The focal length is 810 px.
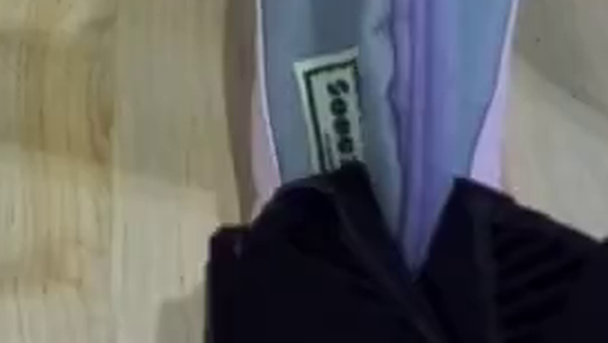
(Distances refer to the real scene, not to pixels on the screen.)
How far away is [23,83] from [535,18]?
193 mm

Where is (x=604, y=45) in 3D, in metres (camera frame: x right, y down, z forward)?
(0.111, -0.048, 0.321)

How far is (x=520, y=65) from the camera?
0.31 m

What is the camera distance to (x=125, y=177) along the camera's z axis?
0.27 metres

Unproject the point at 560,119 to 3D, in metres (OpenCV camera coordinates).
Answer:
(0.090, -0.019, 0.305)

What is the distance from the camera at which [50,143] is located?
0.27 meters

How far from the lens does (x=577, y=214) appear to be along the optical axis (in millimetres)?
291

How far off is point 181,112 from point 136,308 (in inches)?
2.78

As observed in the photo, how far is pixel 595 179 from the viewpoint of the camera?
29.7 centimetres

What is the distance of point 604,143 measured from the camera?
0.30 m

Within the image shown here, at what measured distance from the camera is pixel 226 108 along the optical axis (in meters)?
0.28

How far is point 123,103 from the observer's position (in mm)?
279

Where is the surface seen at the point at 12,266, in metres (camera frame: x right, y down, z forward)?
(-0.093, 0.030, 0.251)

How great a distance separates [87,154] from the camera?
0.27 m
